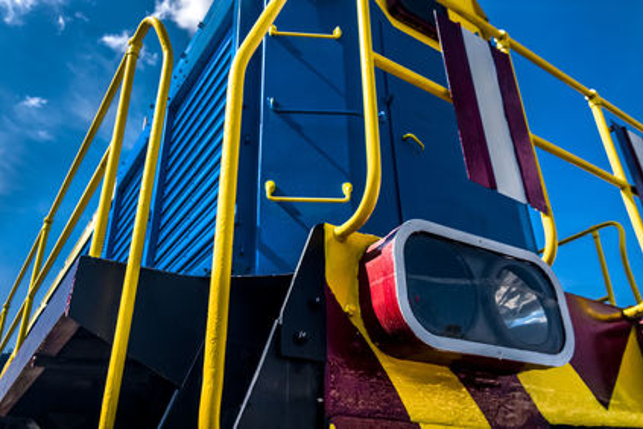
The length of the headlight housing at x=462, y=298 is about 1.8ft.
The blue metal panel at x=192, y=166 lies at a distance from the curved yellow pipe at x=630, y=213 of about 7.0ft.
